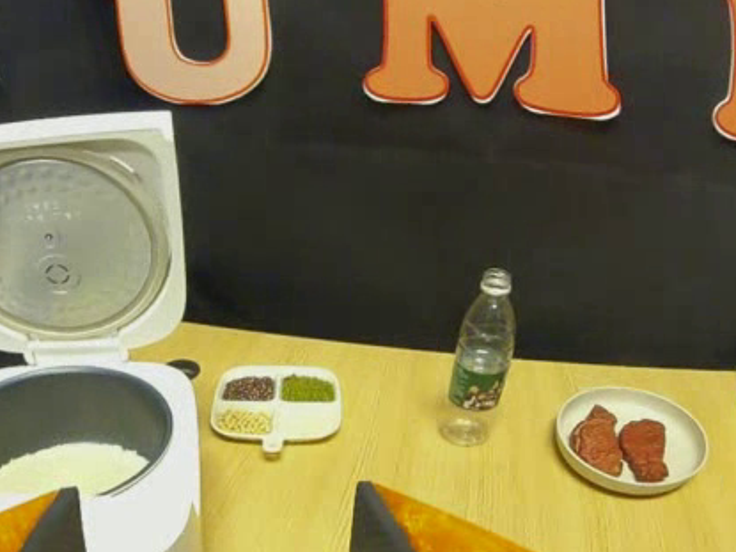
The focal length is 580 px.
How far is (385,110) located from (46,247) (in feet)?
1.73

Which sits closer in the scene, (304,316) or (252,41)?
(252,41)

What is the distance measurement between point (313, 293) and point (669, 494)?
66.1 centimetres

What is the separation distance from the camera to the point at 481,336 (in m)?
0.61

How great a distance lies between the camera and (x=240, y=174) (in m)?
0.89

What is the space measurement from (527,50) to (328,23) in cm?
28.8

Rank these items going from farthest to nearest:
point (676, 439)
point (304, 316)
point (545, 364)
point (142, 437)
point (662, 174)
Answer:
point (304, 316) > point (545, 364) > point (662, 174) > point (676, 439) > point (142, 437)

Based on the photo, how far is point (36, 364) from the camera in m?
0.50

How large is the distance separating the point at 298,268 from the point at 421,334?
0.24 metres

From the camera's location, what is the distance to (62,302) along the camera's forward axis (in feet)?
1.59

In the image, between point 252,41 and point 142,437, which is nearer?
point 142,437

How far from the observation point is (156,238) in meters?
0.47

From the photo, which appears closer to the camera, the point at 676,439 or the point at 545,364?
the point at 676,439

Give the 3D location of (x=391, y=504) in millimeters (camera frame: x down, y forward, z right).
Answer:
(66, 136, 9)

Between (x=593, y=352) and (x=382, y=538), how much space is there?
2.753 feet

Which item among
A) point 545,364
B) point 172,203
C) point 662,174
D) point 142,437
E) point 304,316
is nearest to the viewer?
point 172,203

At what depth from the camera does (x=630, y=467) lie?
590 millimetres

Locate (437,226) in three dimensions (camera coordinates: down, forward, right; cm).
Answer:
(-8.3, 85.2, 10.7)

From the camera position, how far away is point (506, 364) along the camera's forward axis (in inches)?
24.75

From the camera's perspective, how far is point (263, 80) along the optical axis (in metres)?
0.81

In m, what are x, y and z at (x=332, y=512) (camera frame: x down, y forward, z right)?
(0.278, 0.547, -0.024)

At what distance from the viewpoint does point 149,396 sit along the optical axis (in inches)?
19.17

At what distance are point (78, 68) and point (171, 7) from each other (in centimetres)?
23.7
